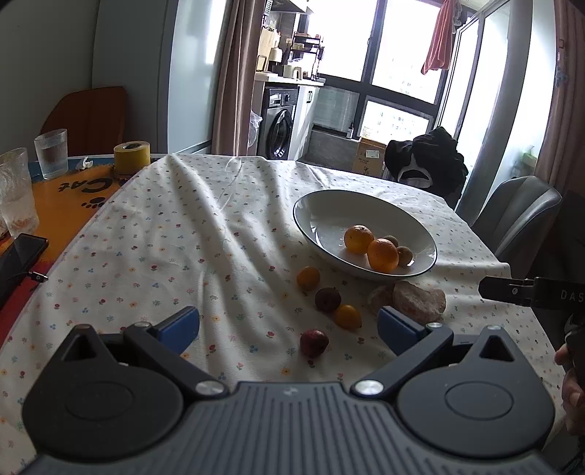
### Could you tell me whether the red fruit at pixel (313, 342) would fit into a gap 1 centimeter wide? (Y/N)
N

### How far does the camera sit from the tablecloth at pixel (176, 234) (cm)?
Somewhere near 32.9 centimeters.

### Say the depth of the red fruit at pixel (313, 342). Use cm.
21.5 centimeters.

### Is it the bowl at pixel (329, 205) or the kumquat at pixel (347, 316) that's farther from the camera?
The farther one is the bowl.

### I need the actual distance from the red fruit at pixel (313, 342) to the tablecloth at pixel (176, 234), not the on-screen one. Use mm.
Just about 222 millimeters.

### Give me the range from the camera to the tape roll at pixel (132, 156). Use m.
Somewhere near 0.448 meters.

